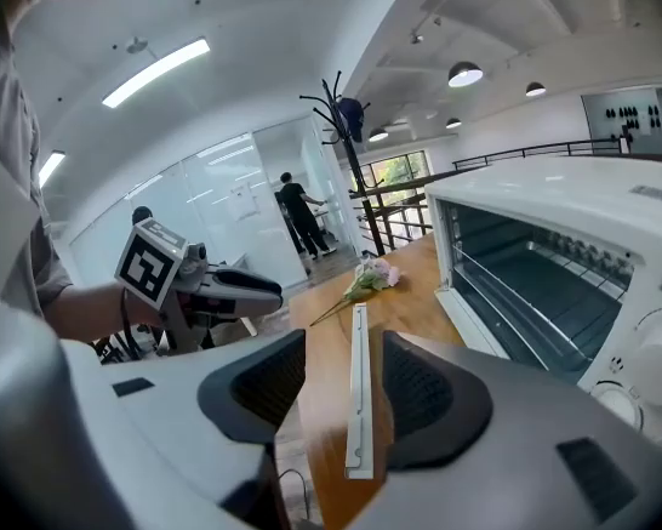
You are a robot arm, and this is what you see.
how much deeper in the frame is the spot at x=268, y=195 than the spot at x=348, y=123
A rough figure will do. Subtracting the depth of the spot at x=348, y=123 from that of the spot at x=268, y=195 gives 1.6 metres.
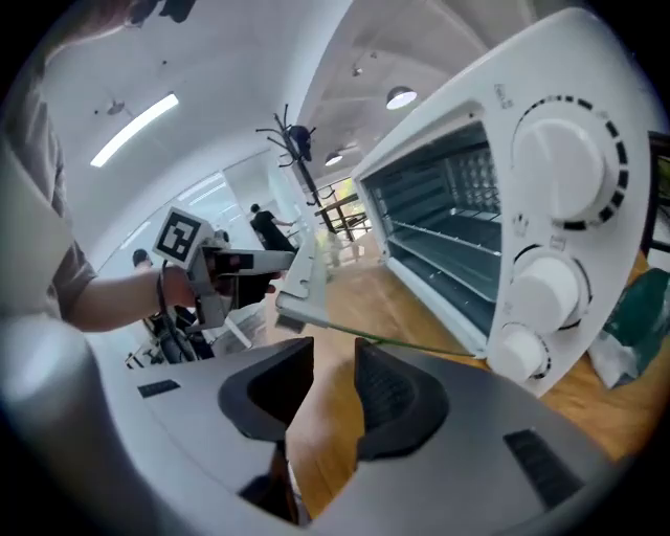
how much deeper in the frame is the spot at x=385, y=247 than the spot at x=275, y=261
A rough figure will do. Subtracting the depth of the spot at x=275, y=261 from that of the spot at x=385, y=247 gives 0.2 metres.
